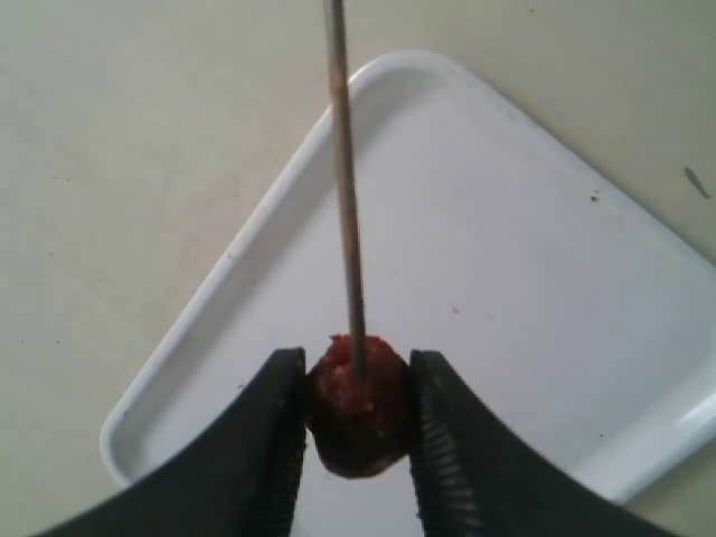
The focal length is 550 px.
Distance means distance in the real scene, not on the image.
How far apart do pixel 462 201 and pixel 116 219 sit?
0.15 metres

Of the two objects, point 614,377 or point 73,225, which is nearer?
point 614,377

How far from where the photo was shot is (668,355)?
0.710 ft

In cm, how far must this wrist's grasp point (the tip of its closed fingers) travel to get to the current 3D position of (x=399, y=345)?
12.0

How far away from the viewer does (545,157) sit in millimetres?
202

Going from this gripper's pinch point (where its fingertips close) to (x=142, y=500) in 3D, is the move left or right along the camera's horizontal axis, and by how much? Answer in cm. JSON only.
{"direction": "left", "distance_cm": 2.6}

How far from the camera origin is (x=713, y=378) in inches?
8.46

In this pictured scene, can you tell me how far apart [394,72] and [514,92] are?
0.04 m

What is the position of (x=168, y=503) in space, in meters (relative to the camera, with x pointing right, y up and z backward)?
(-0.021, -0.030, -0.064)

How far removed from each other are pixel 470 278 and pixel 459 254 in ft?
0.04

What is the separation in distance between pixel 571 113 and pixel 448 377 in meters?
0.13

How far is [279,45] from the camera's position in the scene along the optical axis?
0.21 m

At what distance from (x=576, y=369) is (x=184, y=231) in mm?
176

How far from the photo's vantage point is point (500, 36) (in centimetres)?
19.5

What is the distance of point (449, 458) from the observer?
8.2cm

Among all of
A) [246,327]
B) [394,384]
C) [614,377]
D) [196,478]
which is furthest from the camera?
[246,327]

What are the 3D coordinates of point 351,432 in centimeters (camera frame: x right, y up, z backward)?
(-0.1, -3.7, -10.9)

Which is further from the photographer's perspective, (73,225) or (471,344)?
(73,225)

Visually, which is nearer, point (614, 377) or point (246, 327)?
point (614, 377)

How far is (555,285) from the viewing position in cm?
21.7

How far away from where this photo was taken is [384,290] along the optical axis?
0.23 metres

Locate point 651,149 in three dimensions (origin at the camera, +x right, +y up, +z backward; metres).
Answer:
(0.105, 0.033, -0.197)

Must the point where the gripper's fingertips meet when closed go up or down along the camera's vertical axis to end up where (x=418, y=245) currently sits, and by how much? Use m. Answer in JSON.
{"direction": "up", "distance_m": 0.031}

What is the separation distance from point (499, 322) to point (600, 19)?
0.384 ft

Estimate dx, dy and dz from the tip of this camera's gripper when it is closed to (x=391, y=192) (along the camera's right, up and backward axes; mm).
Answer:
(12, 52, -99)

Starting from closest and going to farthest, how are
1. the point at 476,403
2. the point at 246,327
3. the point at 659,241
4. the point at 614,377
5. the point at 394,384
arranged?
1. the point at 476,403
2. the point at 394,384
3. the point at 659,241
4. the point at 614,377
5. the point at 246,327

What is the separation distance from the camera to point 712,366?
21.4 cm
